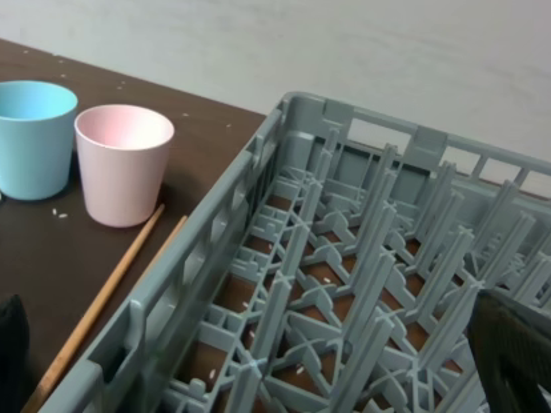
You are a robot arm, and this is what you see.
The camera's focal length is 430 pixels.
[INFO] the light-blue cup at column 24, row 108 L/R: Left.
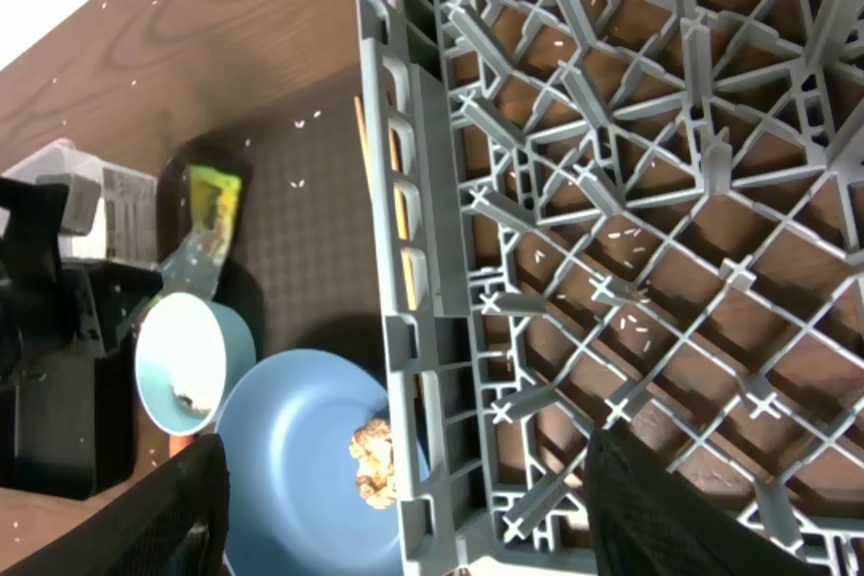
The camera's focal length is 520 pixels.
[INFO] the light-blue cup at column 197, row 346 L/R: Left.
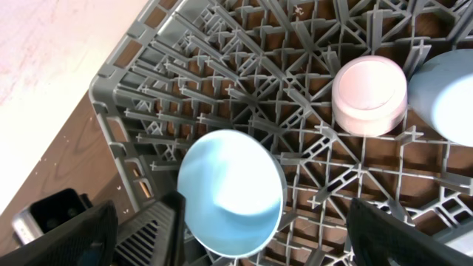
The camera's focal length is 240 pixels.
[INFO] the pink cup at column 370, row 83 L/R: Right.
